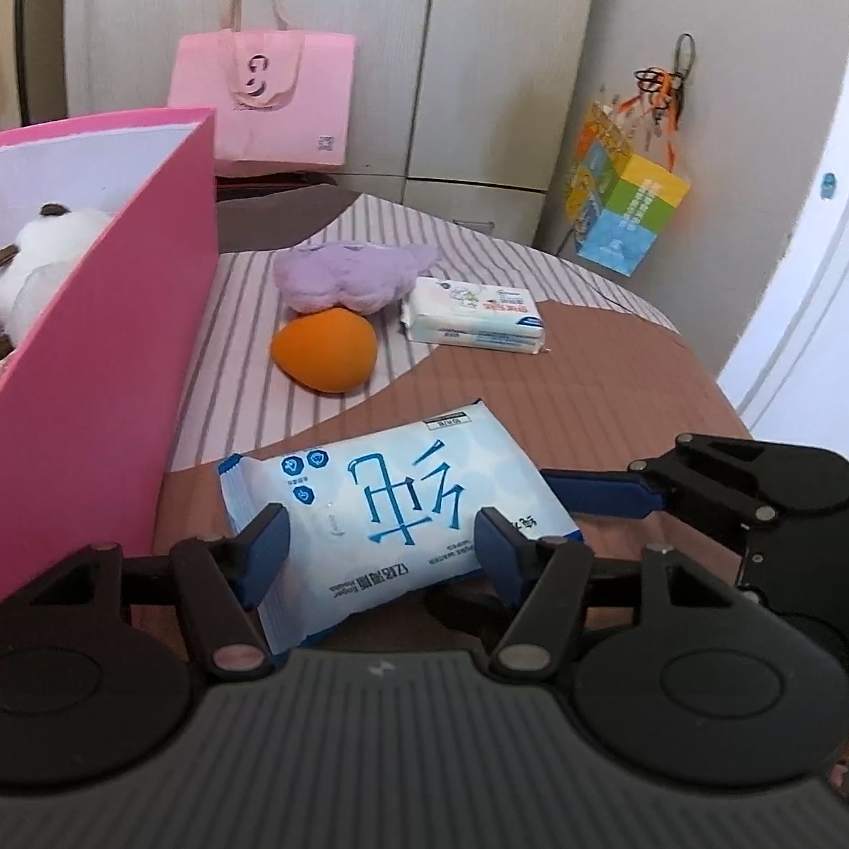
[request] Depth-wise, which is further back, the pink storage box located at (x=63, y=464) or the white plush toy?
[reply] The white plush toy
[request] Does a 2 cm opening suffice to grasp the round orange ball across its width?
[reply] No
[request] What's the distance to the round orange ball from the camera position in cm?
[reply] Roughly 21.9 cm
